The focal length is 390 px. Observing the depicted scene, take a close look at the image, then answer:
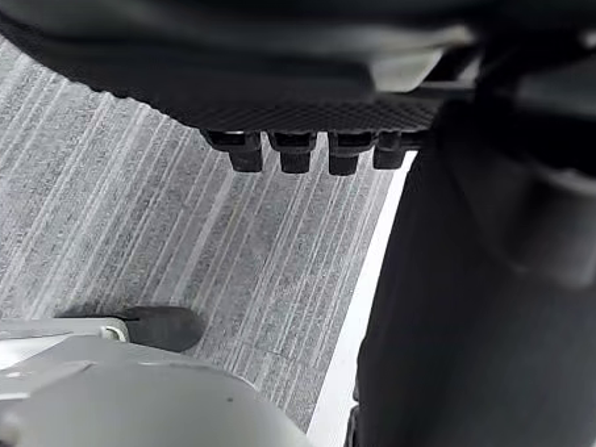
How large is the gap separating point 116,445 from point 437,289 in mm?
64

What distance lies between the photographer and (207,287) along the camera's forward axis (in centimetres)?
59.9

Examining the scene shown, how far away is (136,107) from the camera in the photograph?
23.54 inches

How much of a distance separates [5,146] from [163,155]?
0.644ft

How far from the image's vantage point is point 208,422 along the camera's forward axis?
0.253 feet

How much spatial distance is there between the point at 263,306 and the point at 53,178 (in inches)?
13.71

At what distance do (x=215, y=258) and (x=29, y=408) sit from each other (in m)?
0.533

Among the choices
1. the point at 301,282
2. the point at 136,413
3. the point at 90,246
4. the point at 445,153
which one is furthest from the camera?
the point at 301,282

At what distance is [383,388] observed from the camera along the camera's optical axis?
61 millimetres

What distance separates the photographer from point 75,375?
0.307 ft

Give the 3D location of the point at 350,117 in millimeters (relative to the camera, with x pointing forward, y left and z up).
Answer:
(73, -10, 20)

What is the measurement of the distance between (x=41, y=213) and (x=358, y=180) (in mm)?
488

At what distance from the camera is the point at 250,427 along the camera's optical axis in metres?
0.076

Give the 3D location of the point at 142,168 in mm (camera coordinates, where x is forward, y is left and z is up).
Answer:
(589, 227, 81)

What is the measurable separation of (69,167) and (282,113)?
0.581 m

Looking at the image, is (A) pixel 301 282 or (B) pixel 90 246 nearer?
(B) pixel 90 246

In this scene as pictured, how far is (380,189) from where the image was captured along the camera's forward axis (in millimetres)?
719

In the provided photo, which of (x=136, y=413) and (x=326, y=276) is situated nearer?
(x=136, y=413)

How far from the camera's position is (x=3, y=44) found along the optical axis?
21.68 inches

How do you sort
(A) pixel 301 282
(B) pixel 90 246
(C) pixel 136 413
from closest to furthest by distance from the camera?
(C) pixel 136 413, (B) pixel 90 246, (A) pixel 301 282

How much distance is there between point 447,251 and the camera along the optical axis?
5.0cm

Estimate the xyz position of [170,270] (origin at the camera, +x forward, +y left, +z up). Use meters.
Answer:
(0.585, 0.187, -0.068)

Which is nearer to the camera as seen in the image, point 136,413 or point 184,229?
point 136,413
